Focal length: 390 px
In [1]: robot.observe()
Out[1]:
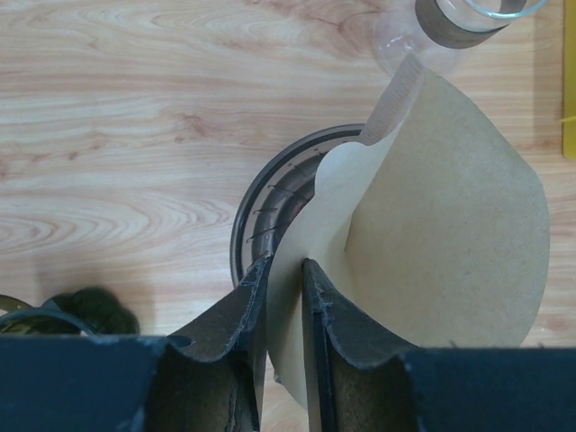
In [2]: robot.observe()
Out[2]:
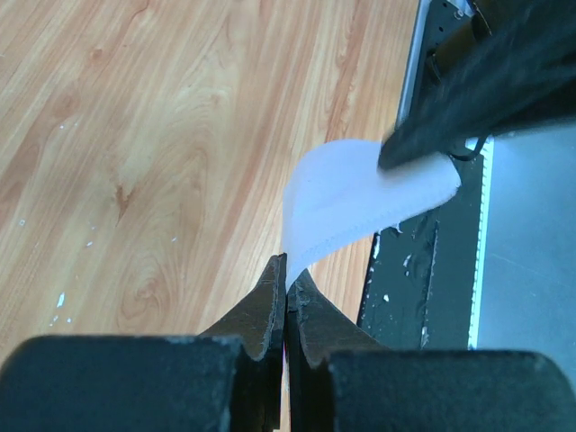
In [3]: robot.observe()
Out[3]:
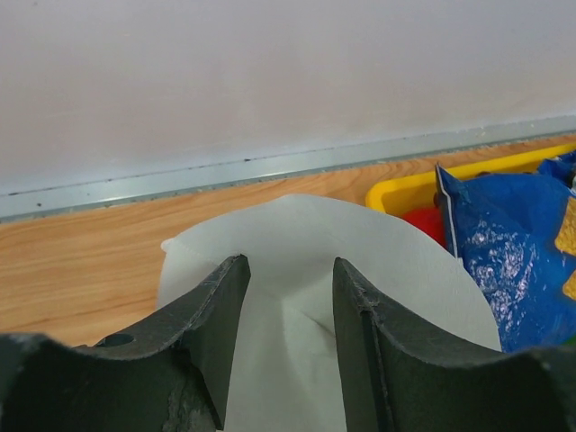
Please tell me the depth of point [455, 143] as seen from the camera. I'd say 47.8 centimetres.
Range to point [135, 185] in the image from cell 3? I'd say 38.4 centimetres.
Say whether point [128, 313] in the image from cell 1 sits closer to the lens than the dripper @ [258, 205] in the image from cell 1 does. Nope.
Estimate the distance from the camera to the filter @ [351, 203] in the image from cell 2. I'd estimate 11.1 centimetres.
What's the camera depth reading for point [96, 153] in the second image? About 26.8 centimetres from the camera.
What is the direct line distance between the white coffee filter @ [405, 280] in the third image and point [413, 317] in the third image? My estimate is 7.1 centimetres.
